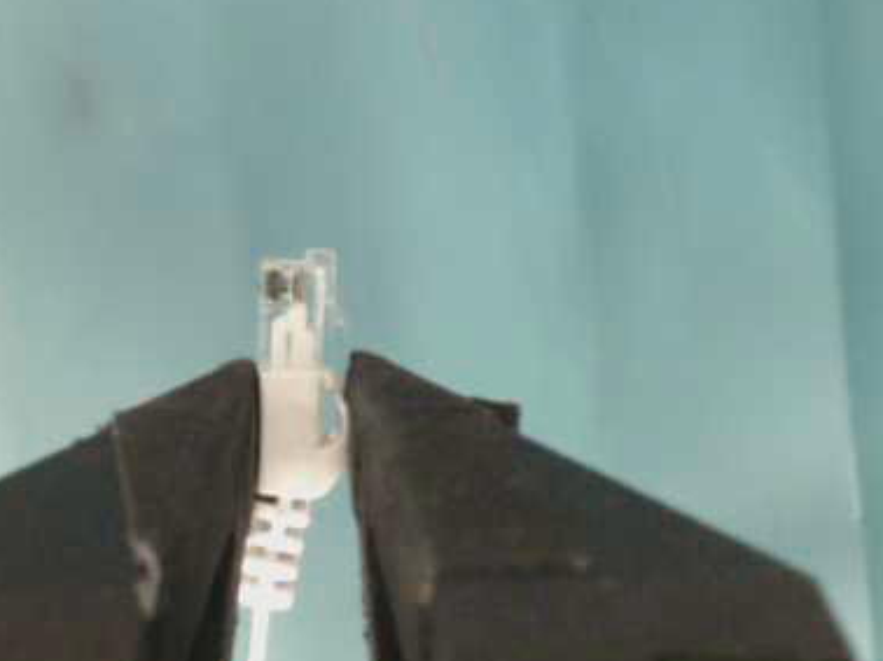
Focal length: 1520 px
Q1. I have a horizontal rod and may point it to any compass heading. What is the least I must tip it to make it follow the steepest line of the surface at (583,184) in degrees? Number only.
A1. 0

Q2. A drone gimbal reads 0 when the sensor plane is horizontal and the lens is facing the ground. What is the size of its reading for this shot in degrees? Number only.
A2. 11

